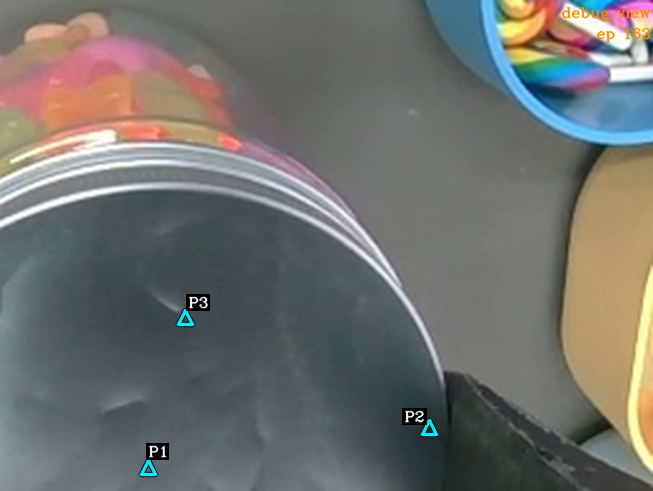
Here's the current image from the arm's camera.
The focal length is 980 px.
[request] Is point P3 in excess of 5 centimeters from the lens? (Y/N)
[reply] Y
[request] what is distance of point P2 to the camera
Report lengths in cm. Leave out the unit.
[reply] 13.5
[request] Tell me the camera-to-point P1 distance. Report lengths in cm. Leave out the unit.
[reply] 12.3
